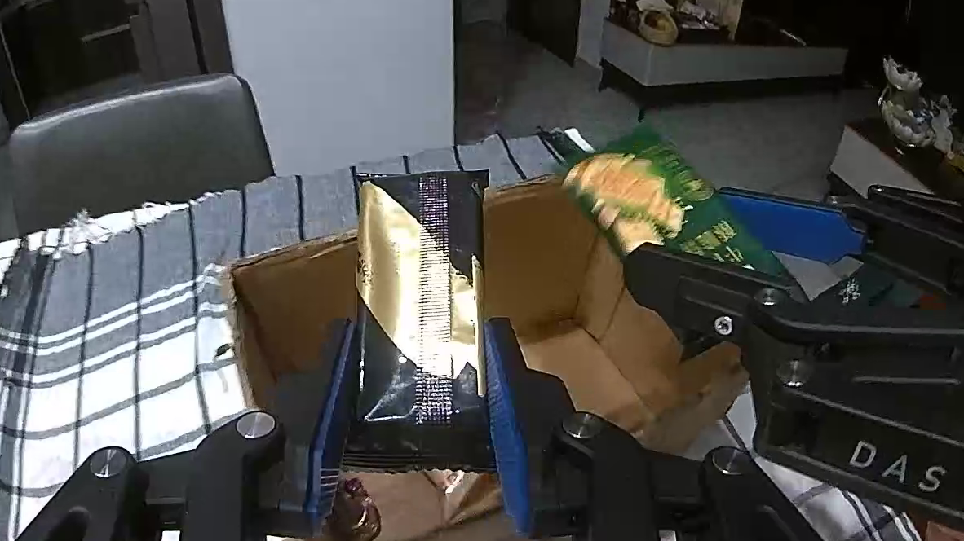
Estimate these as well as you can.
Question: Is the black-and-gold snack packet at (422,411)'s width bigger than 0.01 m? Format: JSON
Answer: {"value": true}

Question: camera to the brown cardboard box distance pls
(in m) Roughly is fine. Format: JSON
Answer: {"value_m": 0.33}

